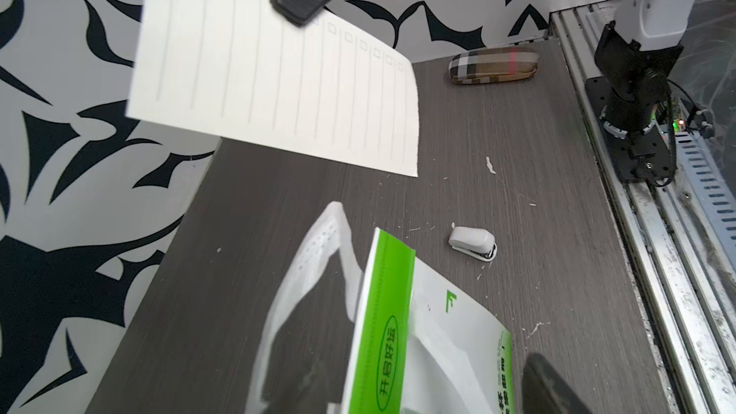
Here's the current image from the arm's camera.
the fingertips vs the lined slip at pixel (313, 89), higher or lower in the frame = lower
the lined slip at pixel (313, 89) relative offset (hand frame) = 5.0cm left, 5.2cm up and 10.0cm forward
